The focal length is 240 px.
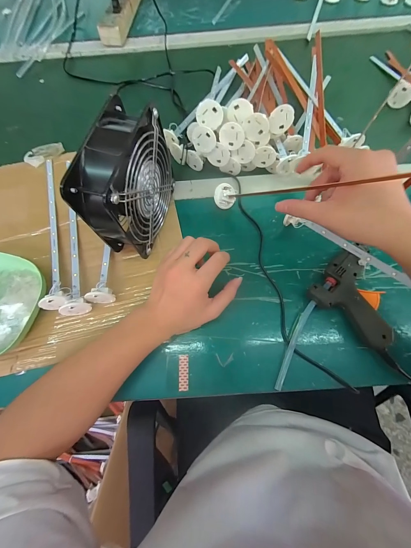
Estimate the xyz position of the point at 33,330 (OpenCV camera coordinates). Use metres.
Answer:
(-0.244, 0.081, 0.335)

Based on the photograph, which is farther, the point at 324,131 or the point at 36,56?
the point at 36,56

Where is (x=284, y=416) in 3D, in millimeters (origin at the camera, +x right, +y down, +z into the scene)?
(148, 268, 444)

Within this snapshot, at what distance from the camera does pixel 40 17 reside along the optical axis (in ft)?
2.101

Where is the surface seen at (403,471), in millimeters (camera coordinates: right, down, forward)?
(740, 738, 882)

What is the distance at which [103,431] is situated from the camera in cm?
84.0

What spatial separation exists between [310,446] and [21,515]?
1.250ft

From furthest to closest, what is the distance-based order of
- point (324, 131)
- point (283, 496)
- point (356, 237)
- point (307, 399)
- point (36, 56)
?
1. point (36, 56)
2. point (307, 399)
3. point (324, 131)
4. point (283, 496)
5. point (356, 237)

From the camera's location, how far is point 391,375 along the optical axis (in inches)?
11.90

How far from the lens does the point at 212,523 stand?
0.257m

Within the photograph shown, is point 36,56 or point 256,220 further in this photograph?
point 36,56

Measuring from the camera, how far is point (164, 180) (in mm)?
342

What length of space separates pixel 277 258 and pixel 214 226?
0.111 m

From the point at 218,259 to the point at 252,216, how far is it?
142mm

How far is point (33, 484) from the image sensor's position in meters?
0.226

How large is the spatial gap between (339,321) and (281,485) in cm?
22.8

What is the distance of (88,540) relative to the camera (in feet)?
0.736

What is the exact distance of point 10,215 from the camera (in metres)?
0.419

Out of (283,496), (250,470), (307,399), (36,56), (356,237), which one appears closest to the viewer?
(356,237)

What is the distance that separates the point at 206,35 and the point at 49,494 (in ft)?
2.879

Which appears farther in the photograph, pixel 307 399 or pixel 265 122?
pixel 307 399

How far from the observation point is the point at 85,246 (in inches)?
14.87

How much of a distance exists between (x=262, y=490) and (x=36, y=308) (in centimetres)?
37.8
